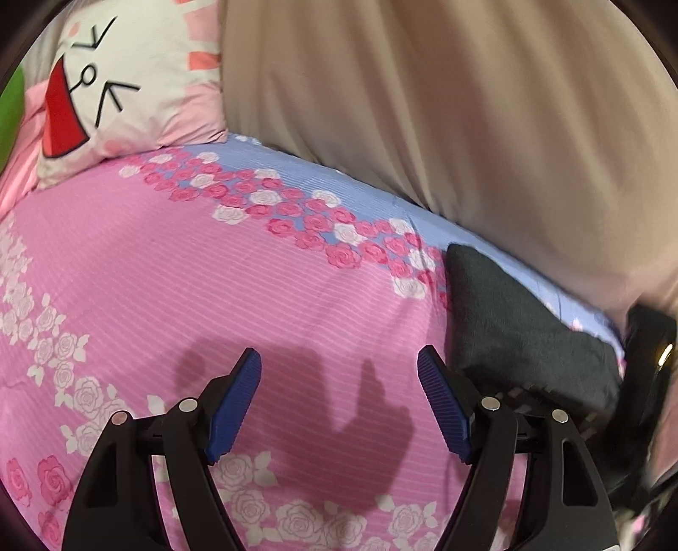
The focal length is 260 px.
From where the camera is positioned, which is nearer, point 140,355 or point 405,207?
point 140,355

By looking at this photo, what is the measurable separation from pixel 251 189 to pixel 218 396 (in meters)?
0.295

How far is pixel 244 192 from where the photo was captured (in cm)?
30.3

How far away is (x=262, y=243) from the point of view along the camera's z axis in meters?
0.249

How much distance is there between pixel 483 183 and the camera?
313mm

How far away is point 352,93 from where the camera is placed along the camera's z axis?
29.8 centimetres

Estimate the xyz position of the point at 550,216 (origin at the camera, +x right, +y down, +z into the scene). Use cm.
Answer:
(30.6, -9.9, 28.1)

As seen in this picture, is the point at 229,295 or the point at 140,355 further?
the point at 229,295

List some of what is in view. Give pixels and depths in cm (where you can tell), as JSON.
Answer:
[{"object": "beige curtain", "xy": [445, 105], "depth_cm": 25.5}, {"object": "pants", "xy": [521, 335]}]

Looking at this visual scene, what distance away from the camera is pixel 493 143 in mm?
255

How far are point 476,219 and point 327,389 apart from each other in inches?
13.85

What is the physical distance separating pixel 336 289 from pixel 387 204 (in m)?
0.212

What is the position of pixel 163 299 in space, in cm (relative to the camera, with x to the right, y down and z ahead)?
(-13.9, 1.1, 17.0)

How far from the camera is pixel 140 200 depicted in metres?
0.233

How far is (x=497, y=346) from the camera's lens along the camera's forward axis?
0.224 m

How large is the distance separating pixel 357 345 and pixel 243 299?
0.319 feet

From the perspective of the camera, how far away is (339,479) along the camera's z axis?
125mm

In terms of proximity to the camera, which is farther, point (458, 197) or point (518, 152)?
point (458, 197)
